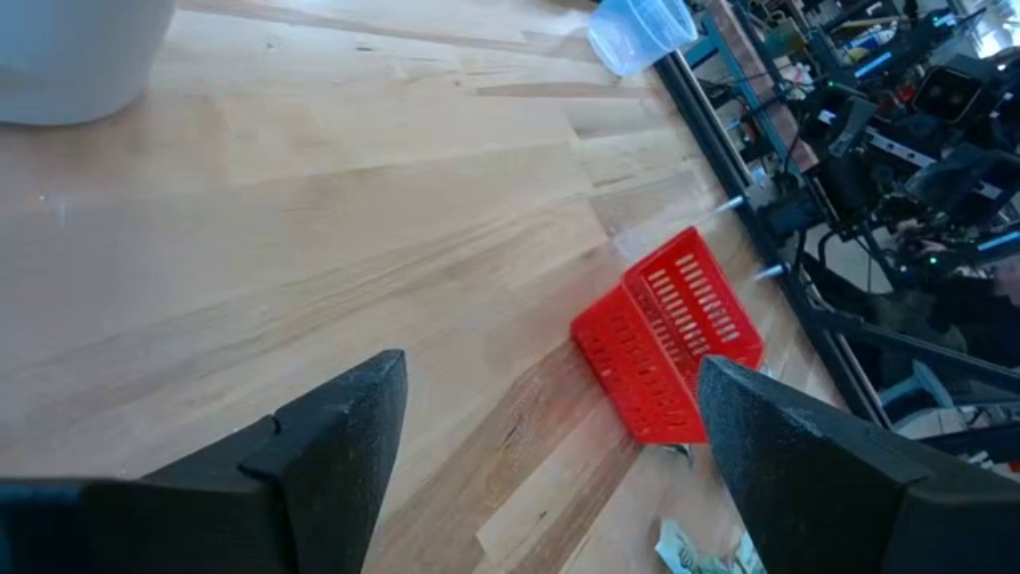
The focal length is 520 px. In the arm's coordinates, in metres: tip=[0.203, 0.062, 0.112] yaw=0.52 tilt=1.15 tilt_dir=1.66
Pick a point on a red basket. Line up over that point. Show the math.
Red basket: at (666, 319)
Going straight down, the gripper lands at: (305, 495)
Gap right in the image ≈ 0.255 m
Gap up in the image ≈ 0.180 m
Image right, in the arm's axes = (cos(yaw), sin(yaw)) = (cos(0.52), sin(0.52)) = (0.868, 0.497)
Image up, in the arm's axes = (-sin(yaw), cos(yaw)) = (-0.497, 0.868)
Move = gap right * image right + gap up * image up = 0.255 * (0.868, 0.497) + 0.180 * (-0.497, 0.868) = (0.132, 0.283) m
New position = tip + move = (0.203, 0.062) + (0.132, 0.283) = (0.335, 0.345) m
Length of the move = sqrt(0.132^2 + 0.283^2) = 0.312 m
Lined up before moving (within 0.02 m)? 0.312 >= 0.02, so no
